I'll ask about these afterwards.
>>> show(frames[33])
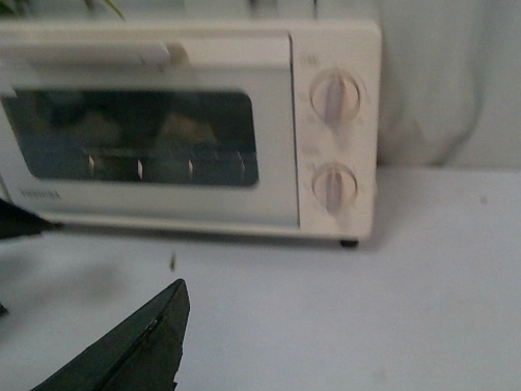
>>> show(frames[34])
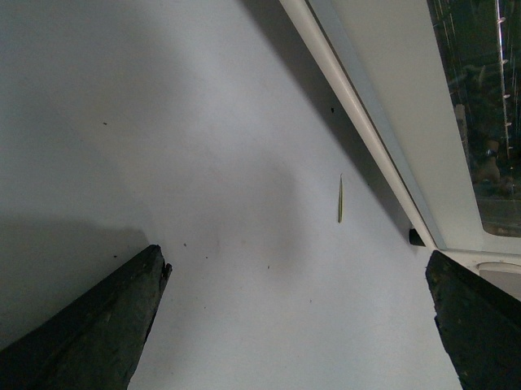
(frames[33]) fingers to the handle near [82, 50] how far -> approximately 30.1 cm
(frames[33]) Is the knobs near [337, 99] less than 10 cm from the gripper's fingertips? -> no
